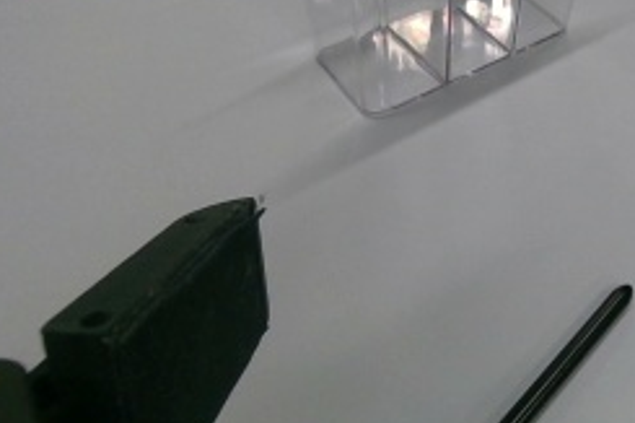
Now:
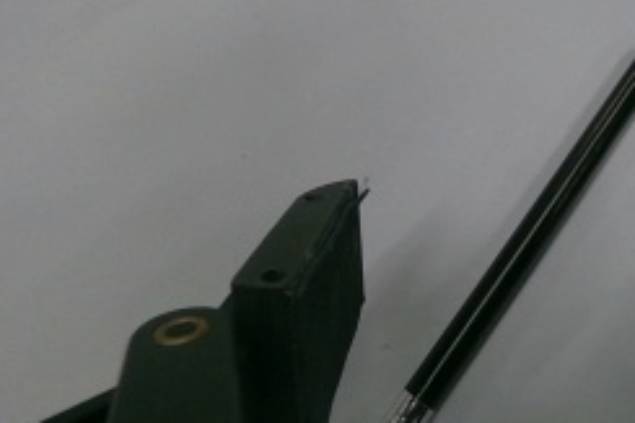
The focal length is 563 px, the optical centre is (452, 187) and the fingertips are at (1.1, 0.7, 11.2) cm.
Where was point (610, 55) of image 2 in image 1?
[593, 288]
